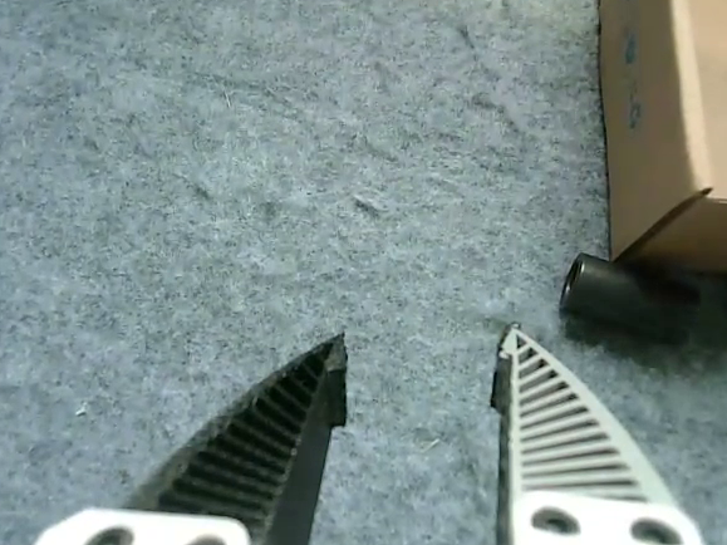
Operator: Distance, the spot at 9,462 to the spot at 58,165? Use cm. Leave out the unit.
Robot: 9.8
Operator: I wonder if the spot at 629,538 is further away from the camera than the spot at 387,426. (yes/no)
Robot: no
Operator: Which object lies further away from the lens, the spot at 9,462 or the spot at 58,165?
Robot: spot at 58,165
